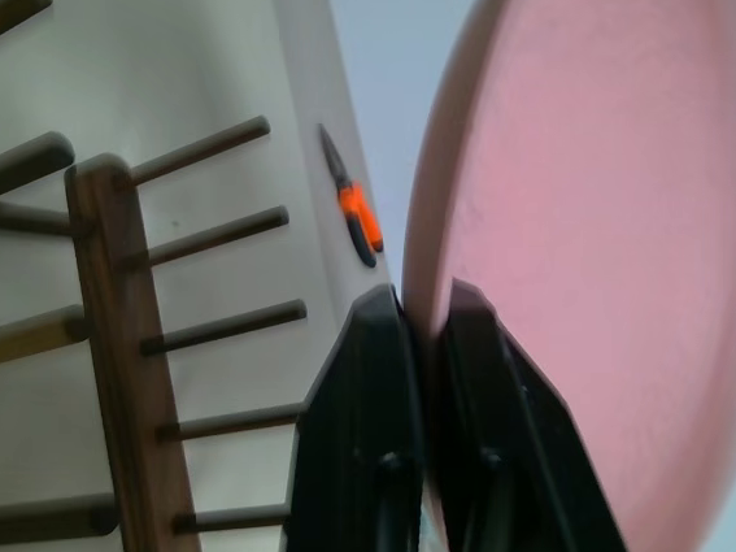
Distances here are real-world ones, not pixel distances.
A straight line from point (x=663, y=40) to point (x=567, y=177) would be 6 cm long.
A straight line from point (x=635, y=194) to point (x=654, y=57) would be 4 cm long.
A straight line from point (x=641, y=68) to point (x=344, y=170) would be 34 cm long.
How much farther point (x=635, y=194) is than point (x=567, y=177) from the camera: 3 cm.
